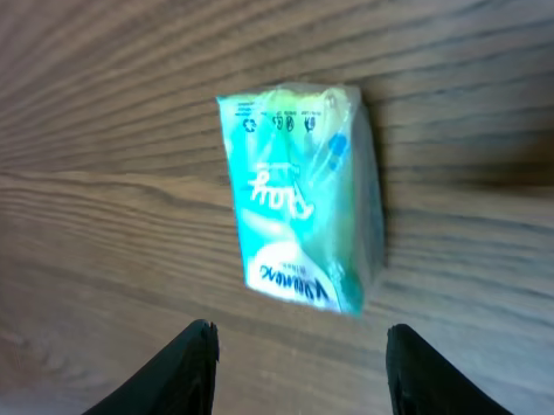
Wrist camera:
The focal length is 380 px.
**From the jaws, how far left or right is the teal packet near (x=296, y=129)?**
0.4cm to the left.

**Give the along-axis distance from the fingertip plane to the teal packet near (x=296, y=129).**
3.7cm more.

**Homework: in the wrist camera image, how far above or below the gripper axis is the teal packet near (x=296, y=129)?**
Around 4.5cm up, I think.

